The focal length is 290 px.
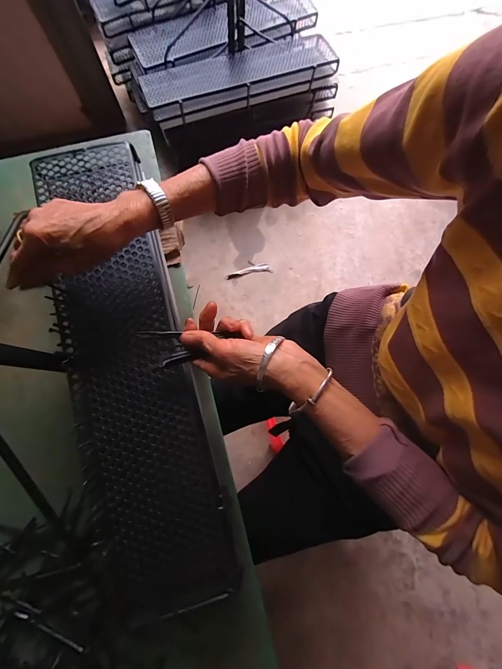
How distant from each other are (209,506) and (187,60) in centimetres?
123.4

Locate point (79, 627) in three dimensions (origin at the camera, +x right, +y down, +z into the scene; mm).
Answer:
(-214, 366, 357)

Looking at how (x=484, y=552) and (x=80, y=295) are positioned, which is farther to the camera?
(x=80, y=295)

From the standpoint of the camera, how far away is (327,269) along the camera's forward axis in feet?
3.669

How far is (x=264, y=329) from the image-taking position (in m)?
1.080

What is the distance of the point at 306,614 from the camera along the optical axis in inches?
35.95

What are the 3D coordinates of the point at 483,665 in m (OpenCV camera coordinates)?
(0.716, 1.021, 0.891)

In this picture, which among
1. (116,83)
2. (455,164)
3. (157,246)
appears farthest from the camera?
(116,83)

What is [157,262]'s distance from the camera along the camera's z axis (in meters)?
0.394

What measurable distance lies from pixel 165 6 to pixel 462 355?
4.683 ft

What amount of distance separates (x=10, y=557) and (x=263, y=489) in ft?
1.272

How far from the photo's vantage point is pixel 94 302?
1.243 ft

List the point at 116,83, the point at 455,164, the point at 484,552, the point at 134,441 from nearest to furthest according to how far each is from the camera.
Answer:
the point at 455,164 → the point at 484,552 → the point at 134,441 → the point at 116,83

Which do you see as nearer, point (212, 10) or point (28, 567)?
point (28, 567)

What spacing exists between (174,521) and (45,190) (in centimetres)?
47.1

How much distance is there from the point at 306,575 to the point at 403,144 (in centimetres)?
113.5

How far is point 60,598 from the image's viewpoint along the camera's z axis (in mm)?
372

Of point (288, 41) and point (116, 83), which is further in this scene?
point (116, 83)

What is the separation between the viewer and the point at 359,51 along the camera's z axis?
144.5 centimetres

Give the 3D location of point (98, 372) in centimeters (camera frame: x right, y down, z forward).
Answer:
(-19.0, 4.8, 35.9)

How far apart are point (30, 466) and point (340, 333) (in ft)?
1.547

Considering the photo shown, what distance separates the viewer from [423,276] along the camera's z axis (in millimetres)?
270

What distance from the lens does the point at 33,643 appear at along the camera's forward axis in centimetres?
36.6
